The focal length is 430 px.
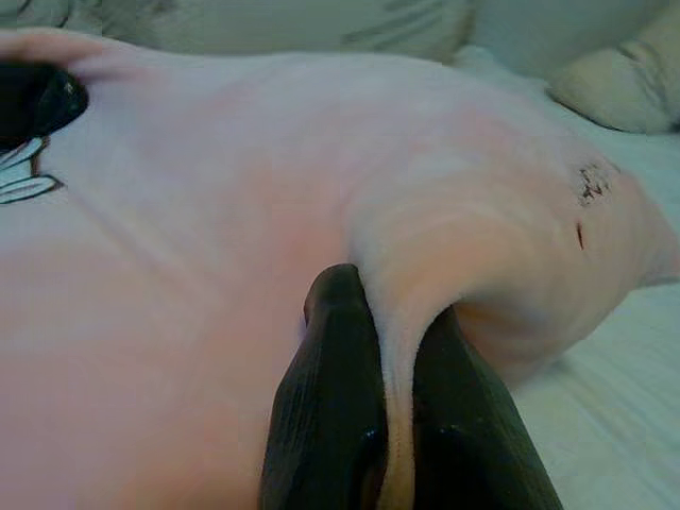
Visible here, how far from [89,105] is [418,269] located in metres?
0.16

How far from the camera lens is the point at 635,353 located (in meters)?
0.39

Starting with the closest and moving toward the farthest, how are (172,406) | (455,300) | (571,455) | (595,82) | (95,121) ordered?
(455,300) < (172,406) < (95,121) < (571,455) < (595,82)

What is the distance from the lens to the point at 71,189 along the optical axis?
5.89 inches

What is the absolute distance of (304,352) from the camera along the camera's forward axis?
0.07 metres

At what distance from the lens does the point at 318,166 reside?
0.446ft

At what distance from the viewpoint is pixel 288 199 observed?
13.0cm

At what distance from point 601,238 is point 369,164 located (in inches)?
2.81

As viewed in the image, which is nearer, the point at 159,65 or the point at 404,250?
the point at 404,250

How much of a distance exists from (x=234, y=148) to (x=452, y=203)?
0.09 metres

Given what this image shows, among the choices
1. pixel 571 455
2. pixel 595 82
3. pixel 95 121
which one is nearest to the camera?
pixel 95 121

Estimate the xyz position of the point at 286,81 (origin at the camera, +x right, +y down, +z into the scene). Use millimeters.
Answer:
(-19, -65, 163)

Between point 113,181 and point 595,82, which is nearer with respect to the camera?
point 113,181

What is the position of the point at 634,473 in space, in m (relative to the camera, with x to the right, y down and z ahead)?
(0.212, 0.156, 0.307)

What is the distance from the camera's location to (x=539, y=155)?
13.4cm

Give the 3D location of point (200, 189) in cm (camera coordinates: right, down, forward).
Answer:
(-4.4, -2.0, 14.0)

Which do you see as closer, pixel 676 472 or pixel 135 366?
pixel 135 366

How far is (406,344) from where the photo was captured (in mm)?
64

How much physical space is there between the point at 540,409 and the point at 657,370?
0.465 feet

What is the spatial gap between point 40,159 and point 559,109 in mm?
893

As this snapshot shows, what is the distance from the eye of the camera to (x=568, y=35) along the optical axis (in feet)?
3.00

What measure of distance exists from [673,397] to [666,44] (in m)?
0.72

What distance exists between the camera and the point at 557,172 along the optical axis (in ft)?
0.42
